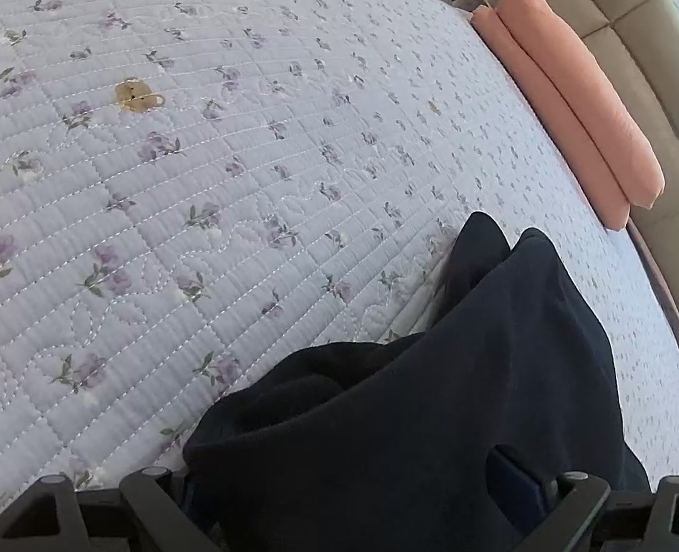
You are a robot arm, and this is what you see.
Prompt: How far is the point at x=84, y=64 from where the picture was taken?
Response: Approx. 17.2 centimetres.

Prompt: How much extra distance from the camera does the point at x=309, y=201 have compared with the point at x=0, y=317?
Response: Approx. 12.1 centimetres.

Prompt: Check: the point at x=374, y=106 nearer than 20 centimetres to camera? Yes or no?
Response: No.

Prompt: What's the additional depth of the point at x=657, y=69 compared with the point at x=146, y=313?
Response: Approx. 108.3 centimetres.

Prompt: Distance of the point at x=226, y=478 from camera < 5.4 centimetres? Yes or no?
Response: No.

